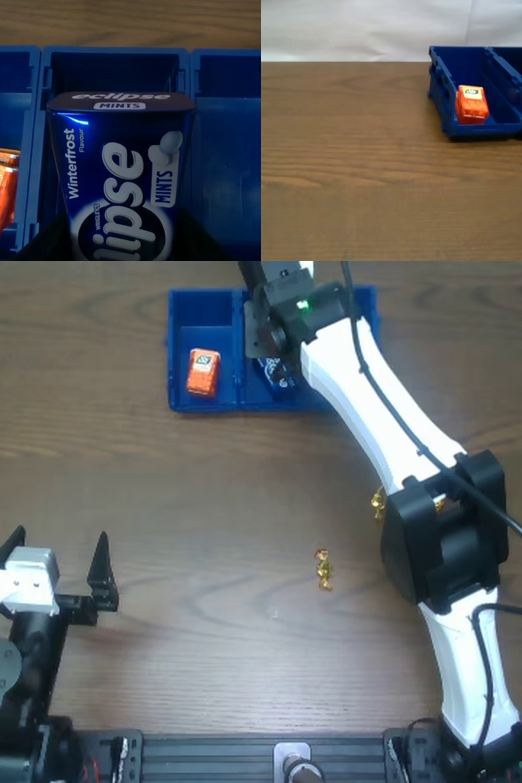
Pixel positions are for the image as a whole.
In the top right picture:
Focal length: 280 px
the orange candy box @ (471, 103) z-depth: 15 in
